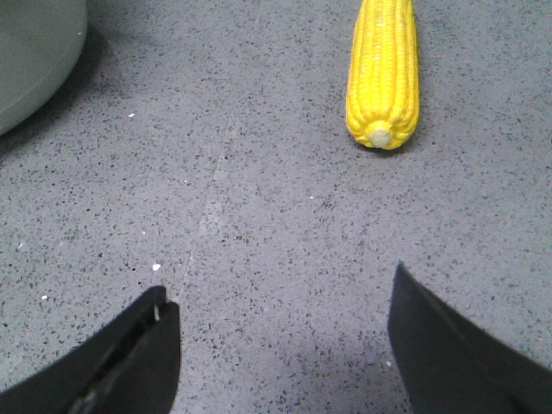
Query: To center the gripper's aim on the corn, which vertical direction in the camera picture?
Result: up
Query: Would the corn remain out ahead of the end effector after it moves 400 mm forward? Reply YES or NO.
Result: NO
Query: left or right for the corn
Result: right
